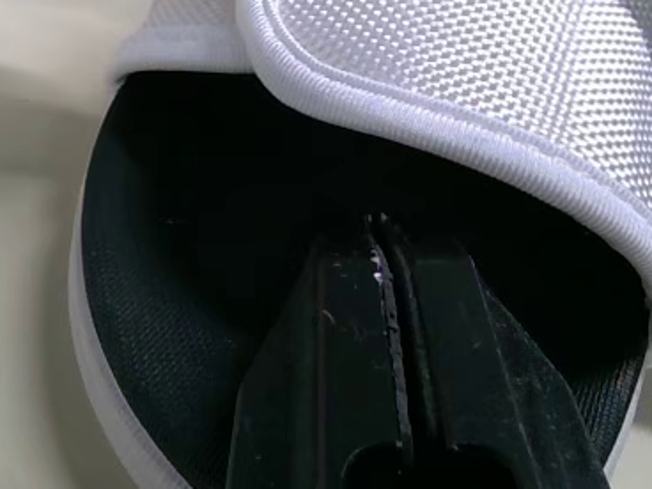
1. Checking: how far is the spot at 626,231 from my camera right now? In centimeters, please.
8.7 centimeters
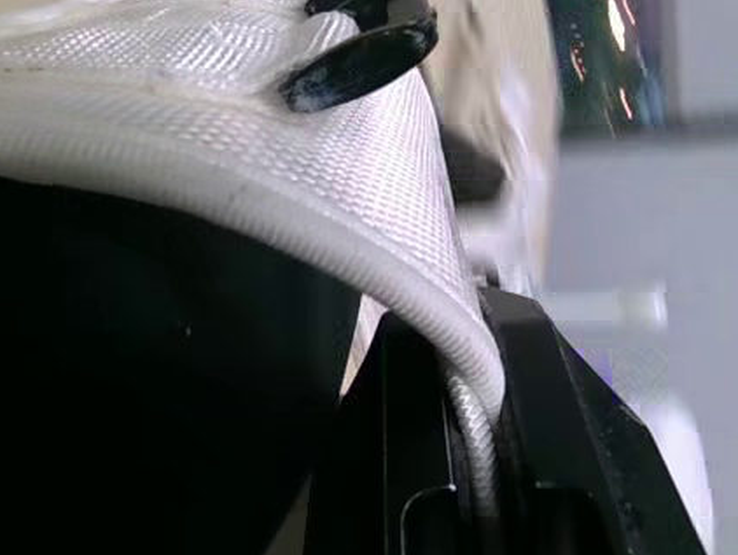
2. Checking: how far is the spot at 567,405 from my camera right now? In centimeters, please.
6.2 centimeters
